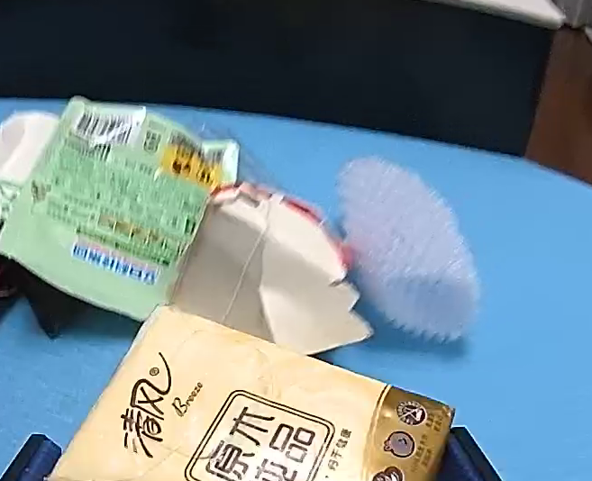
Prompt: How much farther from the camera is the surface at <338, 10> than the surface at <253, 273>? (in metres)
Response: 0.122 metres

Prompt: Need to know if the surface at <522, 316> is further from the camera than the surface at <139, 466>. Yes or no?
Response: Yes

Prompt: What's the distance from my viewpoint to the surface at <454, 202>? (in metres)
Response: 0.299 metres

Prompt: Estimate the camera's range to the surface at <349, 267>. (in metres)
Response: 0.213 metres

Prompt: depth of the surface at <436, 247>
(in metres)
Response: 0.215 metres

